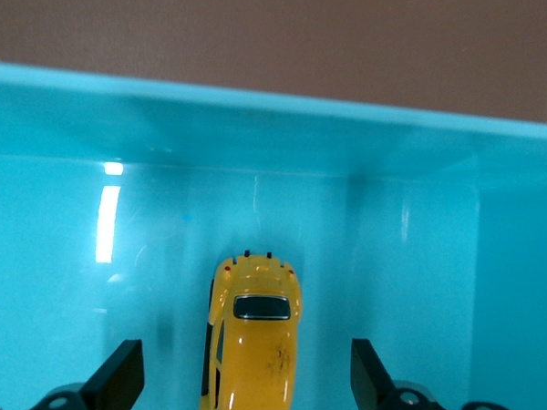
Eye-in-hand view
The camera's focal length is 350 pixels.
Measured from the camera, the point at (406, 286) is 8.2 inches away.
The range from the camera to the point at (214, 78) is 7.3 inches.
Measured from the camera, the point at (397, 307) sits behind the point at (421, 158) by 2.3 inches.
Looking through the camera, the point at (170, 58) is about 7.1 inches away.
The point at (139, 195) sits 7.0 inches from the camera.
